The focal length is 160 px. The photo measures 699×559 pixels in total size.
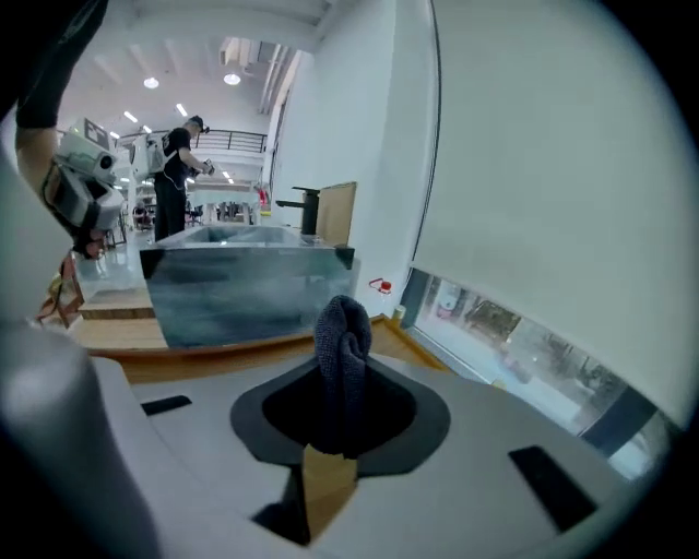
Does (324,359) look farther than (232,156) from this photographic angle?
No

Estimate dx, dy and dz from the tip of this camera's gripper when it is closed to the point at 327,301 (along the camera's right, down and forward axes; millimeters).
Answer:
(-47, 30, 363)

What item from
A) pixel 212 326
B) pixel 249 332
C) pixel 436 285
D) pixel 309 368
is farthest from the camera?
pixel 436 285

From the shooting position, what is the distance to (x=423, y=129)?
1.419 ft

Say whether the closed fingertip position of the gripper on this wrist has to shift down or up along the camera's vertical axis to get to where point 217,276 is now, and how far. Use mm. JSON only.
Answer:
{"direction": "up", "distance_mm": 45}

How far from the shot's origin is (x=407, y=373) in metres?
0.073

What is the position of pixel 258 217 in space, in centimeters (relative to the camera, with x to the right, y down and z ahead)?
(-85.7, -54.3, 146.3)

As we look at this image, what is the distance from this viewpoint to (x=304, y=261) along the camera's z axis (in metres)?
0.391

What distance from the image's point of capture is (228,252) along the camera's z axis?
0.296m

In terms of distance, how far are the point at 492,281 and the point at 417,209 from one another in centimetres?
33.8

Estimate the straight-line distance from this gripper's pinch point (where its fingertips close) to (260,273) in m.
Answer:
0.307

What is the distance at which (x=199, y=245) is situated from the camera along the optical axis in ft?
0.896

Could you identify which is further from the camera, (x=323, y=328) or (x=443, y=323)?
(x=443, y=323)

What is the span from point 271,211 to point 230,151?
535.2cm

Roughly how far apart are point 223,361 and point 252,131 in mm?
7995

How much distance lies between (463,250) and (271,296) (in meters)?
0.542

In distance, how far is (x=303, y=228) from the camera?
2.004ft

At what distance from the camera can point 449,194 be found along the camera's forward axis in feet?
1.450

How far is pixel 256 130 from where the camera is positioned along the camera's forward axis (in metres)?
4.740

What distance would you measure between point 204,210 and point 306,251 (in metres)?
1.619

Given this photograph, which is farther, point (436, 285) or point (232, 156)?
point (232, 156)

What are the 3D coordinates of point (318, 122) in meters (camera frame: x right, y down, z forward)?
(-0.168, -0.927, 0.799)

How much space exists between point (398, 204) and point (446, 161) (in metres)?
0.232

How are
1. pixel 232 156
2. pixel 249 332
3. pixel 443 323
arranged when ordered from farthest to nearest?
1. pixel 232 156
2. pixel 443 323
3. pixel 249 332

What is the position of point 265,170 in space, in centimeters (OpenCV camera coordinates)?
(-269.9, -346.6, 473.7)

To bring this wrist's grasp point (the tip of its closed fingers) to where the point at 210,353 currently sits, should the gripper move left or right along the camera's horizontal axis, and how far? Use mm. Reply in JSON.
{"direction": "left", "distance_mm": 193}

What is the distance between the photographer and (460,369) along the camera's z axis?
51.1 centimetres
